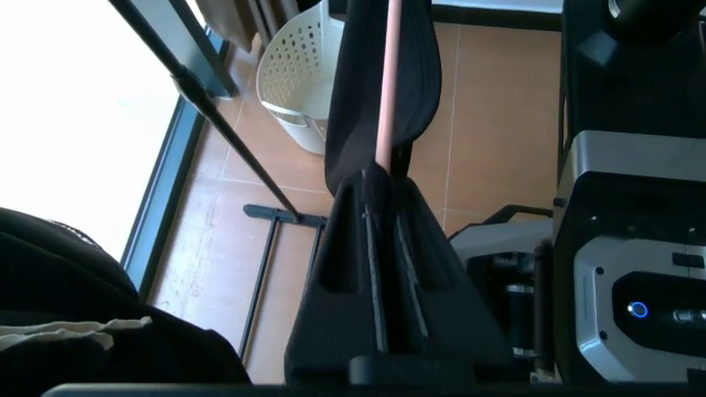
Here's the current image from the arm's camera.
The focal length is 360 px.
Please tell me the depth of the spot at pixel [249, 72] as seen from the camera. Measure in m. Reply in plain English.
From the lens, the spot at pixel [249, 72] is about 1.46m away.
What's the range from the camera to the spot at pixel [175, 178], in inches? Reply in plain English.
The spot at pixel [175, 178] is at a depth of 51in.
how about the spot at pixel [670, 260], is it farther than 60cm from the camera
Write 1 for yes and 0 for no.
0
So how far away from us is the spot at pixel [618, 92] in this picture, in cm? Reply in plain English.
The camera is separated from the spot at pixel [618, 92] by 40cm.
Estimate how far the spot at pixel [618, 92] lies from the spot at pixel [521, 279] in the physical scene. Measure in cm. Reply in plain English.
Taking depth into account, the spot at pixel [521, 279] and the spot at pixel [618, 92] are 70cm apart.
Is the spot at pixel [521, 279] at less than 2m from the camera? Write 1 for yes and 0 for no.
1
